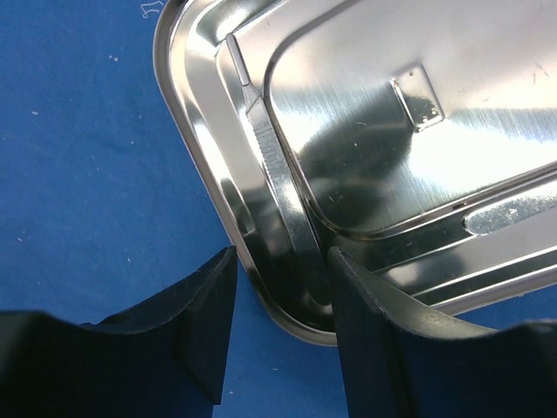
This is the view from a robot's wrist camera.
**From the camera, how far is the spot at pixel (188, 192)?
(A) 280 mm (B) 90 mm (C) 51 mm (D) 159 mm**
D

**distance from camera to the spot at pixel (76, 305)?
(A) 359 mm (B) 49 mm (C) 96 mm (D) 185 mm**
D

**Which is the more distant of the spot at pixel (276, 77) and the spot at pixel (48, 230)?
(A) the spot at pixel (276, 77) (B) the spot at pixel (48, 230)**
B

